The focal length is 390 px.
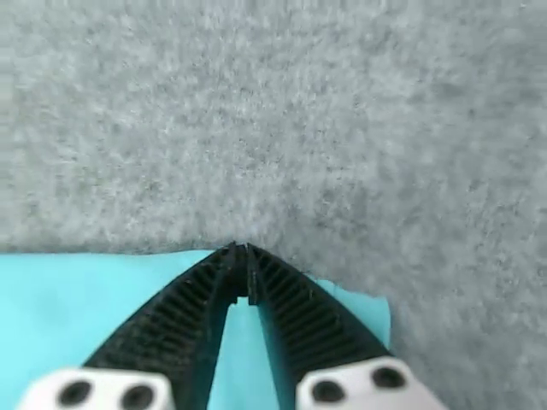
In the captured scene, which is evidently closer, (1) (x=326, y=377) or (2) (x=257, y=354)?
(1) (x=326, y=377)

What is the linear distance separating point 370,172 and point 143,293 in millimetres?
98

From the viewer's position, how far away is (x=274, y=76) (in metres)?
0.149

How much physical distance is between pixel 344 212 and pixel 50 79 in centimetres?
12.3

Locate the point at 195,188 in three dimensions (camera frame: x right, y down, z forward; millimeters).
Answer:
(-28, -4, 148)

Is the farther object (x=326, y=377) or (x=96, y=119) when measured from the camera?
(x=96, y=119)

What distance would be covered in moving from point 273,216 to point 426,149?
2.54 inches

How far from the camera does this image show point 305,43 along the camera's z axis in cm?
14.9

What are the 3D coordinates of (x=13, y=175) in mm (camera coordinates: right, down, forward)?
(-96, -9, 147)

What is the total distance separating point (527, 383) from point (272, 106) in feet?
0.488

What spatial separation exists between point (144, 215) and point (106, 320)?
4.2 centimetres

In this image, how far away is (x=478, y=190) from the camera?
0.497ft

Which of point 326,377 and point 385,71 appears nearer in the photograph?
point 326,377

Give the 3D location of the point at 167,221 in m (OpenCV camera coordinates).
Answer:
(-0.038, 0.008, 0.148)

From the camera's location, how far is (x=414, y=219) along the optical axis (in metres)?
0.150

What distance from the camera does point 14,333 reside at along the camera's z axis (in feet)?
0.480

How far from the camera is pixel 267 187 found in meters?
0.149

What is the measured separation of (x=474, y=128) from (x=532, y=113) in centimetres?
2.4

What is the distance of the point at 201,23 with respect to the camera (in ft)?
0.486

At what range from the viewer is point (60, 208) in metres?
0.148

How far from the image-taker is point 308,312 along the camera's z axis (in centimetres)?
9.9
